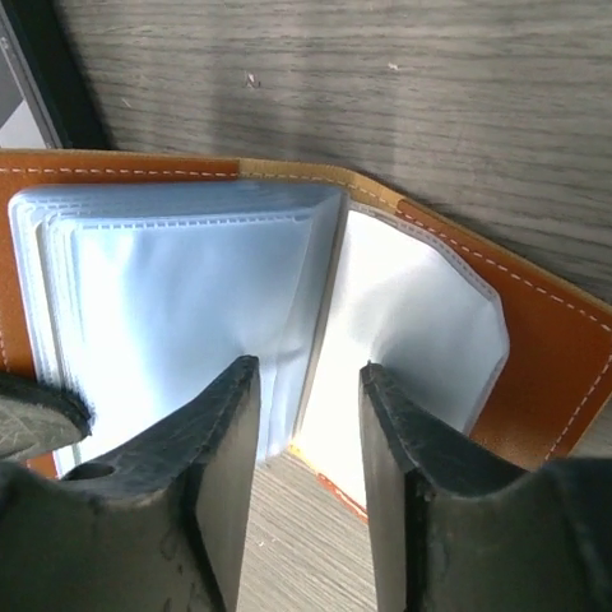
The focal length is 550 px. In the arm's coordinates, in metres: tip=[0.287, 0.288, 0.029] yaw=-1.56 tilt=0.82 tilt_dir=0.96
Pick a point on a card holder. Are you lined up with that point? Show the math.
Card holder: pixel (576, 338)
Going straight down, the gripper lands at: (328, 358)
Offset right in the image ≈ 0.061 m
Offset up in the image ≈ 0.025 m
Image right, in the arm's axes = (cos(yaw), sin(yaw)) = (cos(-1.56), sin(-1.56)) = (0.011, -1.000)
Image up, in the arm's axes = (-sin(yaw), cos(yaw)) = (1.000, 0.011)
Move = offset right · image right + offset up · image up = 0.061 · (0.011, -1.000) + 0.025 · (1.000, 0.011) = (0.026, -0.061) m
New position = tip + move = (0.287, 0.288) + (0.026, -0.061) = (0.313, 0.227) m
Length of the move = √(0.026² + (-0.061)²) = 0.066 m
Lined up (within 0.02 m)? 0.066 ≥ 0.02, so no
